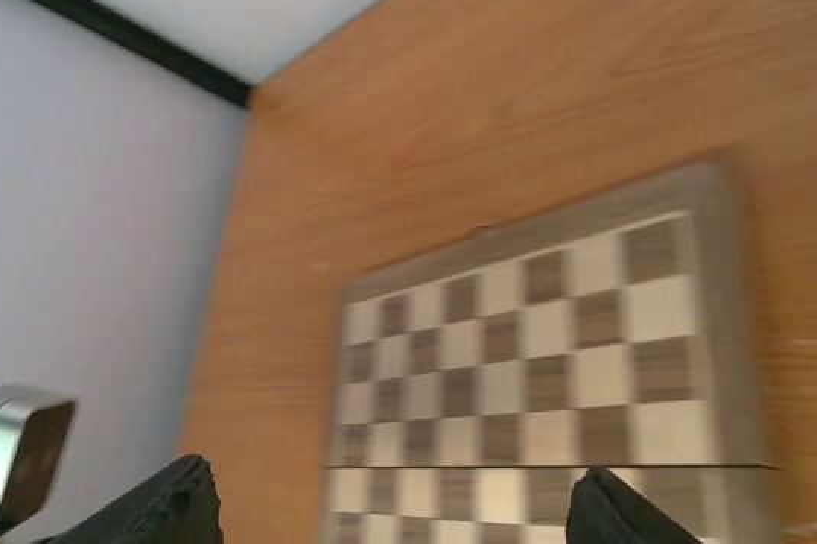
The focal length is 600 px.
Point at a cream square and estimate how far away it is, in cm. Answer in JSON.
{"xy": [601, 368], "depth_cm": 29.7}
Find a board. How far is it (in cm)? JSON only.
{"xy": [548, 348], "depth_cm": 32.4}
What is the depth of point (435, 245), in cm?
44.7
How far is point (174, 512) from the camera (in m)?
0.08
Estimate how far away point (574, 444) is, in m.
0.30
